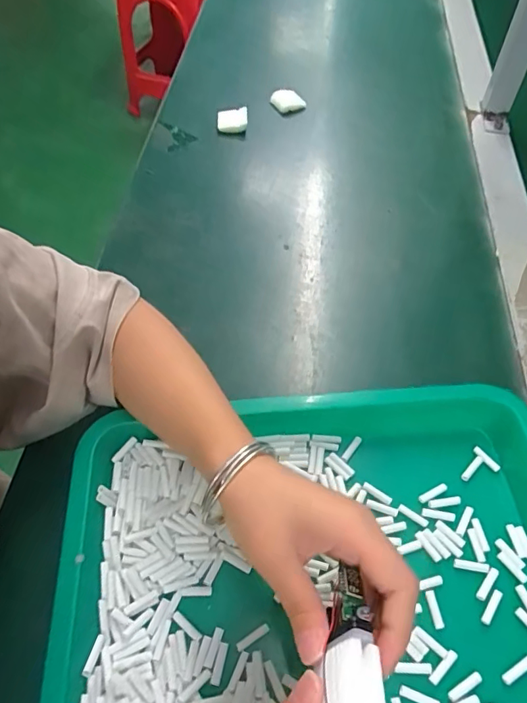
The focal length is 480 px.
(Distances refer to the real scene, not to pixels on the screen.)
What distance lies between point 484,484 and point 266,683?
203 millimetres

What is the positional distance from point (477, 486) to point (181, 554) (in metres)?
0.217

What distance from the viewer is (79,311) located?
0.319 metres

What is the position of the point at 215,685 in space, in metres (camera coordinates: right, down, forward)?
(-0.028, 0.197, 0.263)

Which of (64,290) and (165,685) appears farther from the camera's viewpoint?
(64,290)

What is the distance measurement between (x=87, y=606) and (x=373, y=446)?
22.1 centimetres

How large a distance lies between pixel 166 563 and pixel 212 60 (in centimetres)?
73.1

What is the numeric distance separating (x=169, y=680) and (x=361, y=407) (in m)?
0.217

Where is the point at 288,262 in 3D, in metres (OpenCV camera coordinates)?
(0.026, -0.086, 0.481)

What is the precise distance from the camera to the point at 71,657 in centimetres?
25.7

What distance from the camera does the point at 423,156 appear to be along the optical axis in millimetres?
585

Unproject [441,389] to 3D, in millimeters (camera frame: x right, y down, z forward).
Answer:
(136, 29, 357)

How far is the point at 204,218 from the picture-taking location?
52.4 centimetres

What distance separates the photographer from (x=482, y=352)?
1.348 ft

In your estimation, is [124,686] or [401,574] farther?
[124,686]

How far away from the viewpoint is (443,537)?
313 mm

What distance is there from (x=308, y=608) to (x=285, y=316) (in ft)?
0.893

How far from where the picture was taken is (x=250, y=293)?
456 millimetres

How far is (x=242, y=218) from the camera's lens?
20.68 inches

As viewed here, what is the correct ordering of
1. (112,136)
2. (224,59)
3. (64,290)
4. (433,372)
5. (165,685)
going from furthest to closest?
(112,136)
(224,59)
(433,372)
(64,290)
(165,685)

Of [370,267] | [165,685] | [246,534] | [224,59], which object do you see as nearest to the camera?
[246,534]

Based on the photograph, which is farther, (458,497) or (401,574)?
(458,497)

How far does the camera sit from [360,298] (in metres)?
0.454
